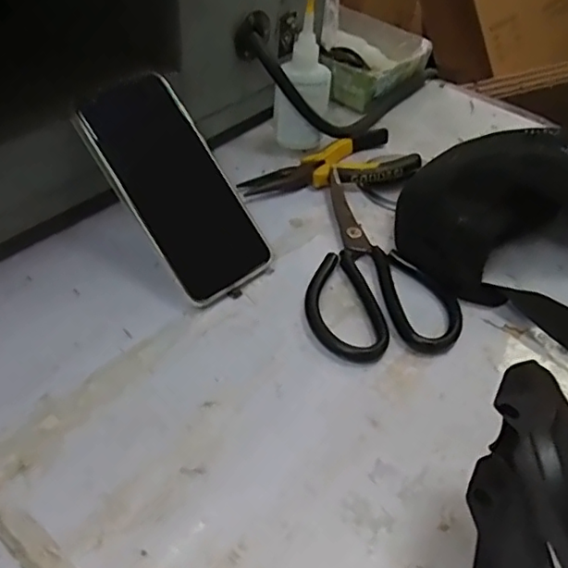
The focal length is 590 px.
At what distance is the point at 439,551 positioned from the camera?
0.298 m

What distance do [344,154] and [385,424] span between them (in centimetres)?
28.1

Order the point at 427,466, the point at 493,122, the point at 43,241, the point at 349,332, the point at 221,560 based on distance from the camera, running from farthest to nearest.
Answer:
the point at 493,122 > the point at 43,241 > the point at 349,332 > the point at 427,466 > the point at 221,560

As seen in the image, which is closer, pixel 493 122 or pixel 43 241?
pixel 43 241

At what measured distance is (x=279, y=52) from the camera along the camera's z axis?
54.0cm

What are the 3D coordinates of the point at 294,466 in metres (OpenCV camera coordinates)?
(0.006, 0.101, 0.327)

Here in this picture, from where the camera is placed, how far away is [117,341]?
38.2 centimetres

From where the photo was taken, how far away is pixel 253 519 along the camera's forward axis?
305 mm

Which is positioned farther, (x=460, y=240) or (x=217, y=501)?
(x=460, y=240)

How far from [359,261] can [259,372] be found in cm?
12.2

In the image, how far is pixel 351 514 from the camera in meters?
0.310

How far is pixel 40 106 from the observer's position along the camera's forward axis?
40.3cm

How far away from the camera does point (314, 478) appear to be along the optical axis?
0.324 metres

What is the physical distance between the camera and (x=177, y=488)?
1.029 feet

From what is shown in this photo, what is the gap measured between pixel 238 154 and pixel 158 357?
236mm

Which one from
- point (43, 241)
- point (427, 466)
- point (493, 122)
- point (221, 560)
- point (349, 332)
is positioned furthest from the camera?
point (493, 122)

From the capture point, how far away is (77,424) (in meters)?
0.338

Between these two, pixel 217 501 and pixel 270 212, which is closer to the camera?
pixel 217 501

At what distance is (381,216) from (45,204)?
25.9 cm

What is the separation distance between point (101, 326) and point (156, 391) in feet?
0.218

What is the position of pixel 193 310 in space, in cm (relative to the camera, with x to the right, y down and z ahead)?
(-6.2, 1.8, 40.3)

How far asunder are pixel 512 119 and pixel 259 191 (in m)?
0.291

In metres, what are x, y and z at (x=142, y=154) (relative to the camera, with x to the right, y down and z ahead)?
(-0.098, -0.090, 0.410)
